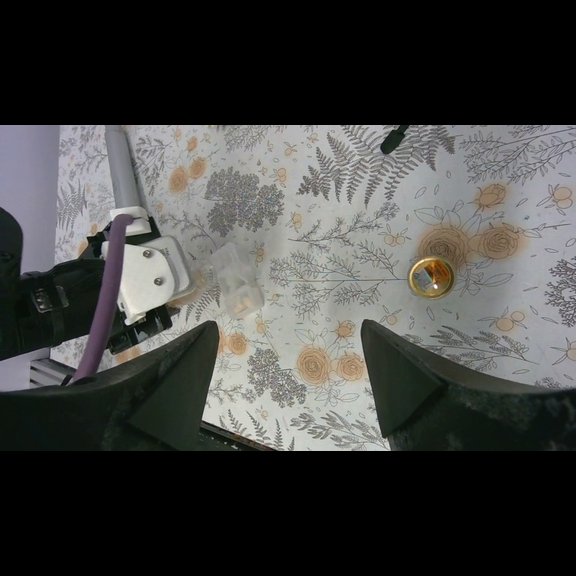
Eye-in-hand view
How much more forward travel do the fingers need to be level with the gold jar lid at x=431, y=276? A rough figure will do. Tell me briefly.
About 9 cm along the axis.
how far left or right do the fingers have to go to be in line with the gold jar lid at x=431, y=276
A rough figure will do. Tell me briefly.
Estimate: 12 cm right.
